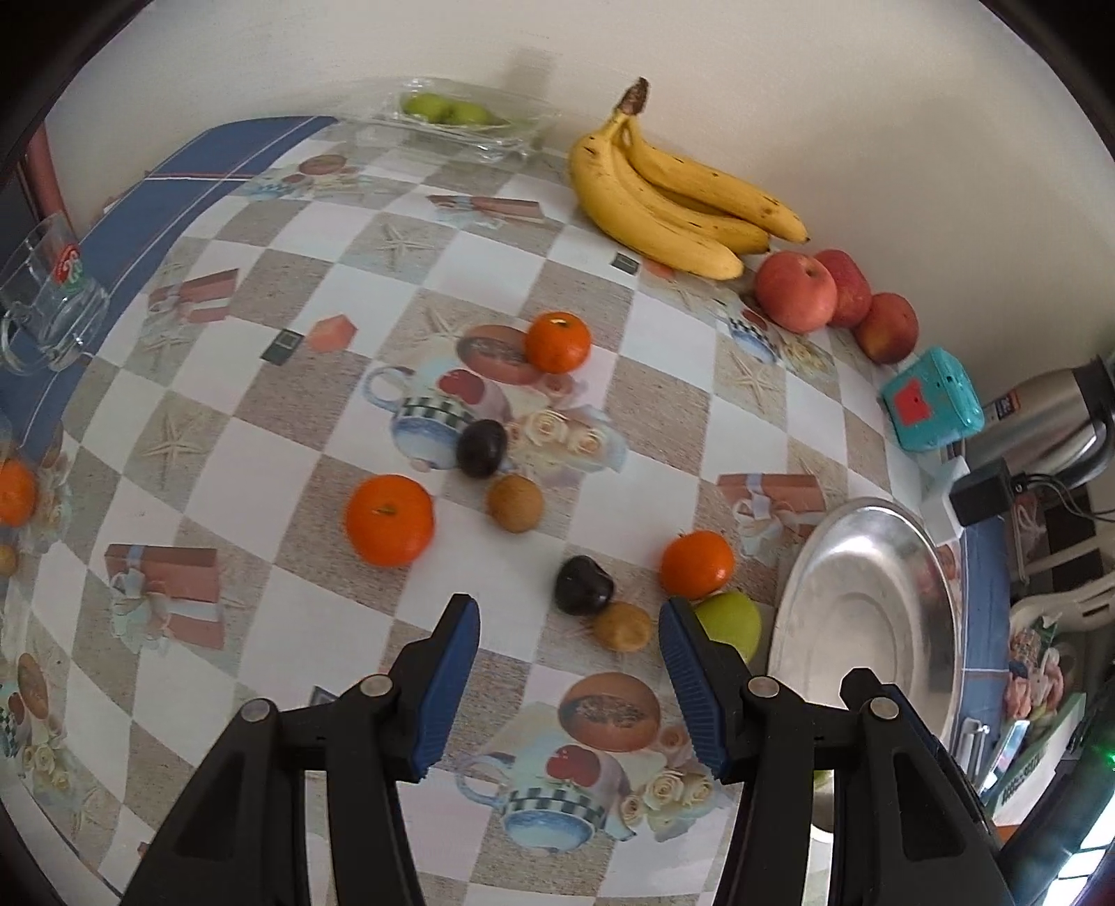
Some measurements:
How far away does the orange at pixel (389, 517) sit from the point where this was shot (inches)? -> ~6.2 inches
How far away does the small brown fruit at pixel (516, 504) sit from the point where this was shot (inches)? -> ~7.3 inches
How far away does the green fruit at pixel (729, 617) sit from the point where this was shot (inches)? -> ~7.0 inches
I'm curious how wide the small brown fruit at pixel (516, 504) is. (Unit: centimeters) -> ~2.6 centimeters
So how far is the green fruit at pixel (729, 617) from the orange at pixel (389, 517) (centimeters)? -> ~15.3 centimeters
